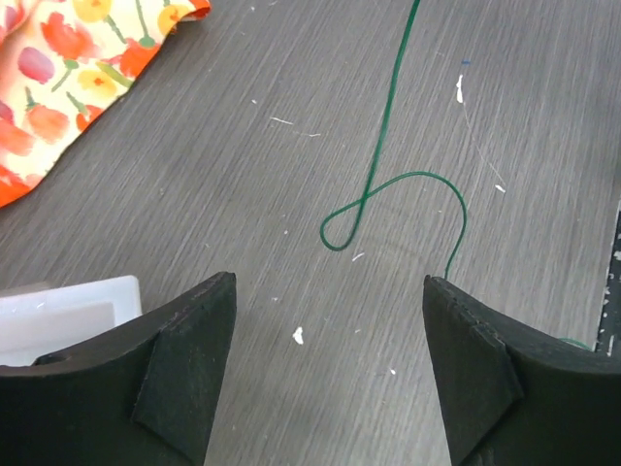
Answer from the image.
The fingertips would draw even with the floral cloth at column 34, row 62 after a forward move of 19 cm.
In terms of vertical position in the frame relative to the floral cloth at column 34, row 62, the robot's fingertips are further down.
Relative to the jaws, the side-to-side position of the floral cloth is 20 cm left.
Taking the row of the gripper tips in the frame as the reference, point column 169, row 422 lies below it.
